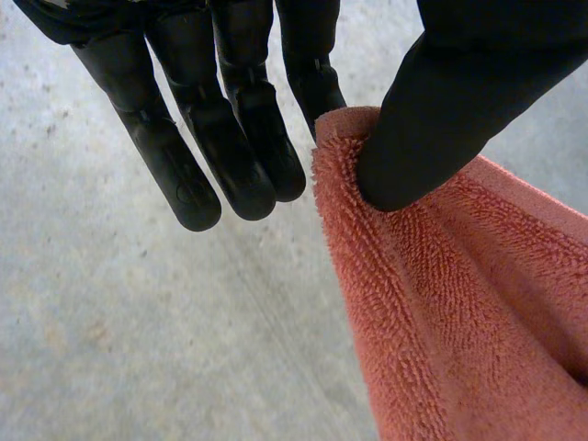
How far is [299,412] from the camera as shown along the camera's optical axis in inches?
23.81

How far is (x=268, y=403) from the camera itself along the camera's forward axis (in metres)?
0.597

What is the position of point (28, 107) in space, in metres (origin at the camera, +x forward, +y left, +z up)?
(0.643, 0.480, 0.208)

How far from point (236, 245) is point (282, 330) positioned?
0.569ft

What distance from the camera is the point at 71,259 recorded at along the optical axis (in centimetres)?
58.7

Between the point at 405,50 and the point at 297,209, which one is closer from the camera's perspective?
the point at 297,209

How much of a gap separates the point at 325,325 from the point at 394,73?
63.9 cm

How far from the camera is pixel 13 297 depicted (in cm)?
55.0

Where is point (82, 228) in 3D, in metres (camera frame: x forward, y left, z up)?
(0.606, 0.360, -0.008)

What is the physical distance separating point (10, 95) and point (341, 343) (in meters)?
0.745

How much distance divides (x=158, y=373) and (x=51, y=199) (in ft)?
1.124

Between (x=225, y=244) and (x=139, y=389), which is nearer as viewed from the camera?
(x=139, y=389)

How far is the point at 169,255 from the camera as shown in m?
0.629

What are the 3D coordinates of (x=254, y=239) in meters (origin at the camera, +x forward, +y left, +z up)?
(0.678, 0.077, -0.029)

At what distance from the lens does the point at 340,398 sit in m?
0.629

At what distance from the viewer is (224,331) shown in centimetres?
61.4

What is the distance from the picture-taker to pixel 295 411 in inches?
23.78

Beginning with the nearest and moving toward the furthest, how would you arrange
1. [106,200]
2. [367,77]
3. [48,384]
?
[48,384]
[106,200]
[367,77]

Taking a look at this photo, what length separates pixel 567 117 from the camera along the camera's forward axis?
3.336 feet

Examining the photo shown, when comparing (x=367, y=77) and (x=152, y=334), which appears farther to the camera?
(x=367, y=77)

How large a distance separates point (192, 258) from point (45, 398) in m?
0.291

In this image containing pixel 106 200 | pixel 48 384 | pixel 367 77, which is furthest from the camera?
pixel 367 77

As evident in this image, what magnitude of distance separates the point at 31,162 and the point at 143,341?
0.365m
